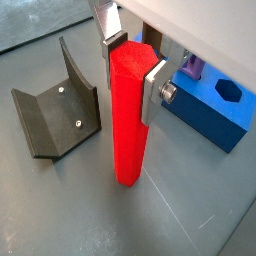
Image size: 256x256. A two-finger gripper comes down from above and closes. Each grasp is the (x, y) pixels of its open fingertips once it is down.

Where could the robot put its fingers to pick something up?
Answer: [[64, 79], [82, 67]]

